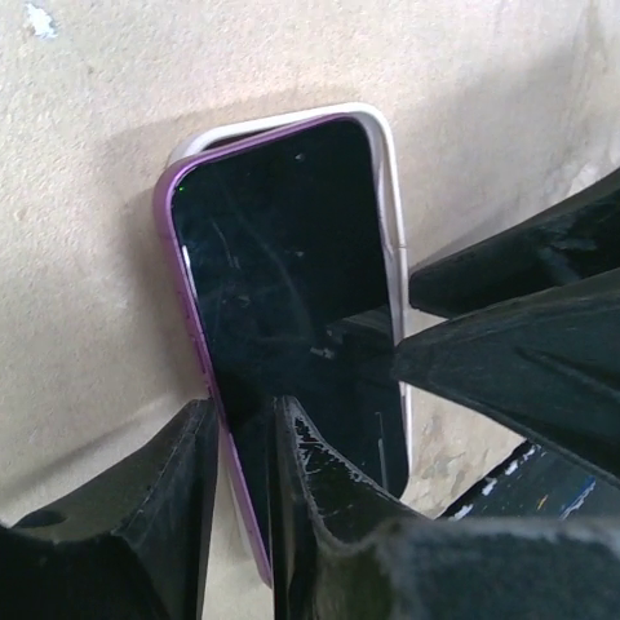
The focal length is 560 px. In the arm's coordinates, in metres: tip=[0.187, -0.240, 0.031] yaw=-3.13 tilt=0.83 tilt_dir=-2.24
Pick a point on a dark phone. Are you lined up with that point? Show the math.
Dark phone: at (274, 206)
Going straight down, the gripper lands at: (234, 403)
Error right in the image ~ 0.011 m
Error up in the image ~ 0.053 m
Image right, in the arm's axes = (cos(yaw), sin(yaw)) = (cos(-3.13), sin(-3.13)) = (-1.000, -0.012)
Image up, in the arm's axes = (-sin(yaw), cos(yaw)) = (0.012, -1.000)
Move = error right * image right + error up * image up = 0.011 * (-1.000, -0.012) + 0.053 * (0.012, -1.000) = (-0.010, -0.053) m
Target = tip + move = (0.187, -0.240) + (-0.010, -0.053) = (0.177, -0.293) m
Distance to move = sqrt((-0.010)**2 + (-0.053)**2) = 0.054 m
Lined up (within 0.02 m)? 0.054 >= 0.02, so no
